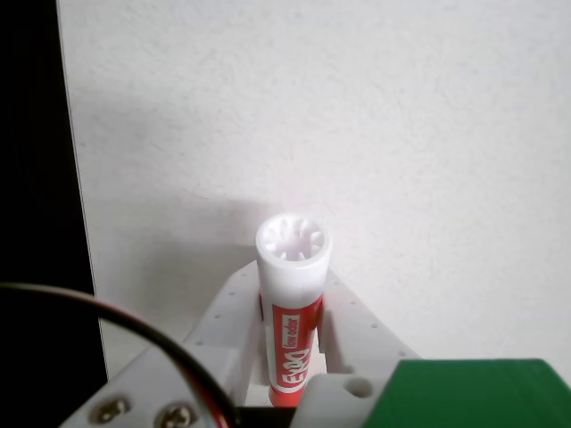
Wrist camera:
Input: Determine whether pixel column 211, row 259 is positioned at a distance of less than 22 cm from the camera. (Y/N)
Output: Y
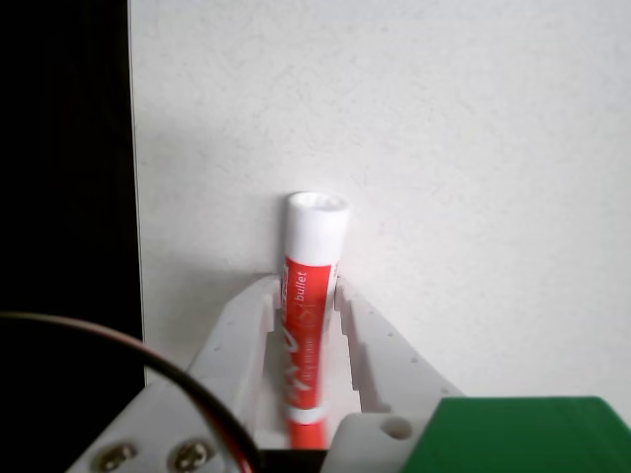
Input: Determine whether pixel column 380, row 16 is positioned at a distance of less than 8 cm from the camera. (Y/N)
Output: N
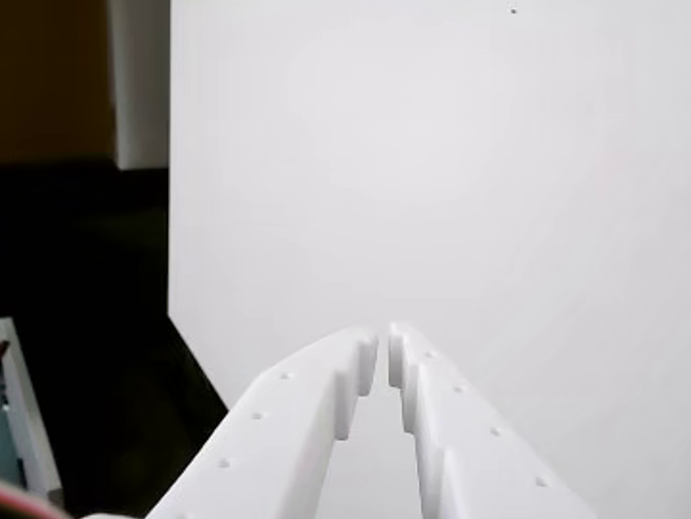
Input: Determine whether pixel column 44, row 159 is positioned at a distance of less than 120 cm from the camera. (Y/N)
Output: Y
